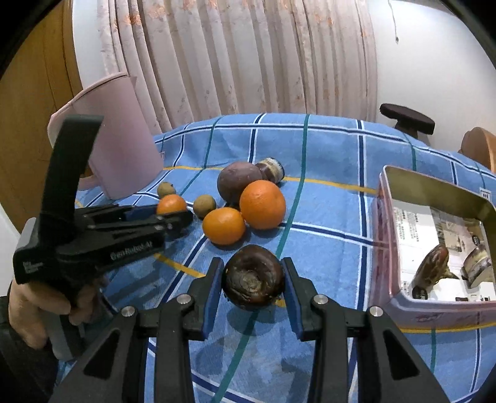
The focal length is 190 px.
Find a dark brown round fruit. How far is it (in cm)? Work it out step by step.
Location: (254, 274)
Edge pixels: (230, 301), (275, 256)
Span in pixels = sqrt((275 - 230)^2 + (301 - 256)^2) = 64 px
Actual span ≈ 3.6 cm
Distance = focal length * actual span / span in pixels = 190 * 3.6 / 64 = 10.7 cm
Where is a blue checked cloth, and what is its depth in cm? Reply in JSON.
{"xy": [252, 357], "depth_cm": 10.1}
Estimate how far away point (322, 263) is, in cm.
14.8
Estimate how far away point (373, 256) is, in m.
0.143
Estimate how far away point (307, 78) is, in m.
1.013
